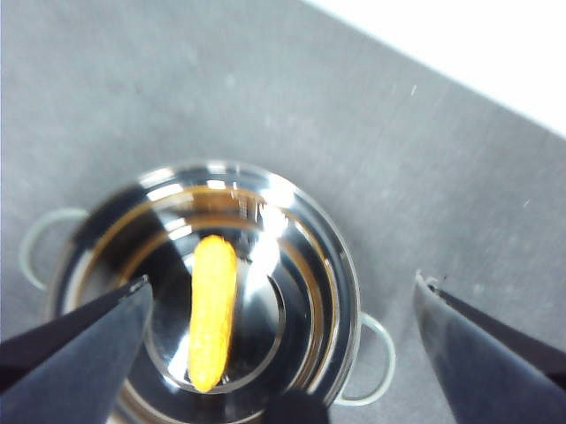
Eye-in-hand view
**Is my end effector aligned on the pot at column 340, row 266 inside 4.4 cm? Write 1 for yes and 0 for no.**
0

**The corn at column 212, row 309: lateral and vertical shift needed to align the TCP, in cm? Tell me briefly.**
Approximately 6.8 cm to the left and 13.6 cm down.

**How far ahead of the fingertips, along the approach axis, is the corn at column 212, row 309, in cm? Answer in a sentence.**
It's 18.1 cm.

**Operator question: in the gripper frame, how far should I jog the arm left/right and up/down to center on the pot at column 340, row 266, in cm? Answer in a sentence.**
The in-plane displacement from the gripper axis to the pot at column 340, row 266 amounts to 4.4 cm to the right and 9.4 cm down.

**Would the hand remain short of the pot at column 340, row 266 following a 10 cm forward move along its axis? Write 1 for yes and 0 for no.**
1

